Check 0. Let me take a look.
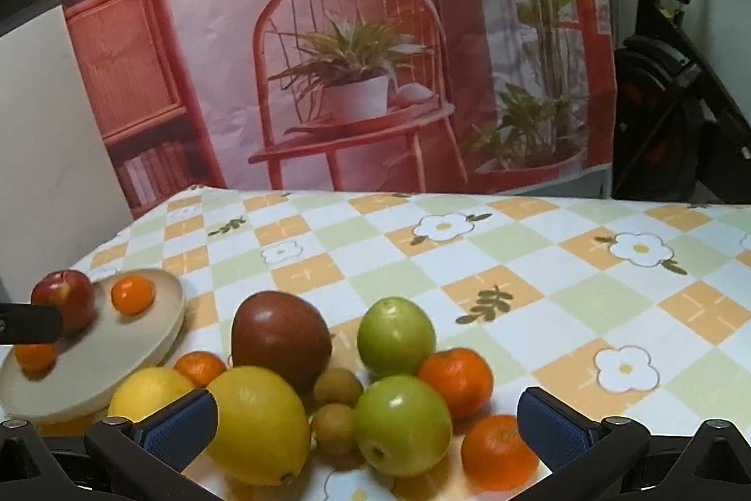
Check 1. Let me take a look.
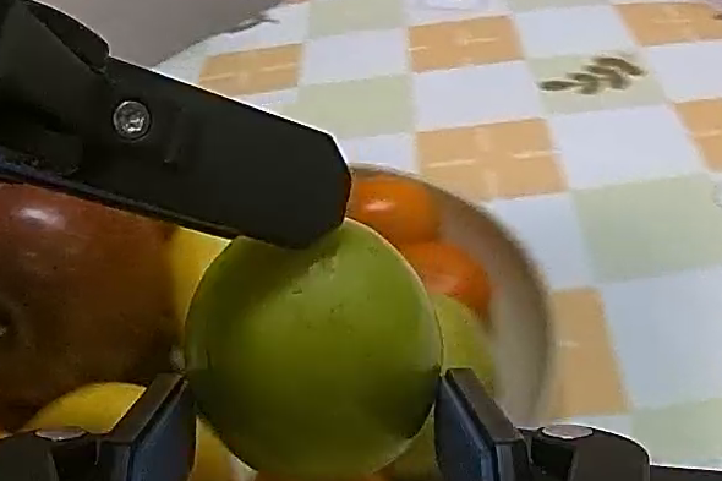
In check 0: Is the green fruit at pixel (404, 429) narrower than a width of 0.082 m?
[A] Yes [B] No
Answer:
[A]
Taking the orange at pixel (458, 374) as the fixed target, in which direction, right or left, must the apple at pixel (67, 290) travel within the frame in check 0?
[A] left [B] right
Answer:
[B]
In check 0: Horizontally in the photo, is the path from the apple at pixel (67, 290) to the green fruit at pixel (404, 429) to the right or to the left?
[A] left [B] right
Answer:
[B]
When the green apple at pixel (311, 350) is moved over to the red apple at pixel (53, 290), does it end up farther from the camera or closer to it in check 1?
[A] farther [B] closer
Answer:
[A]
